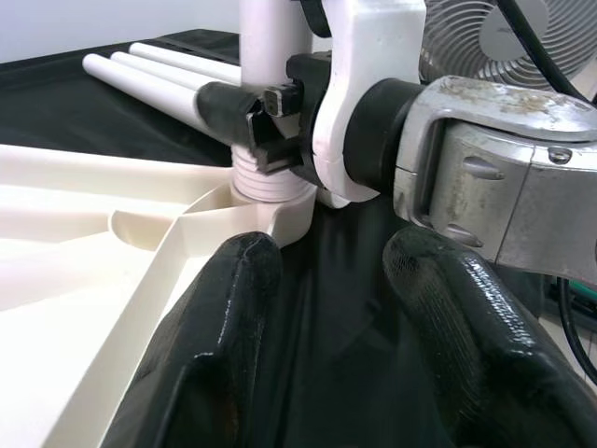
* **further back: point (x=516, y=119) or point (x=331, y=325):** point (x=331, y=325)
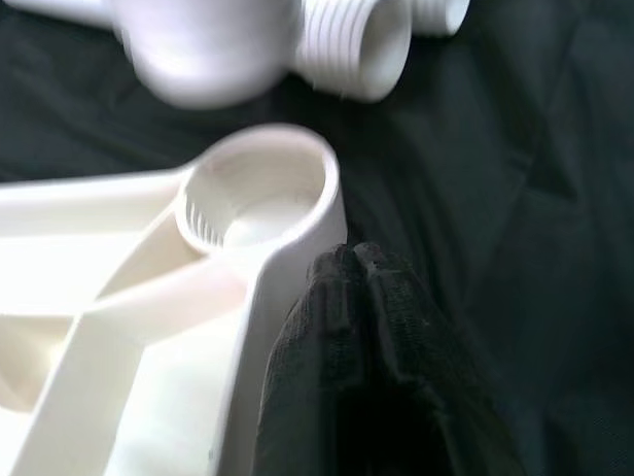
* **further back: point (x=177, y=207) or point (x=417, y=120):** point (x=417, y=120)
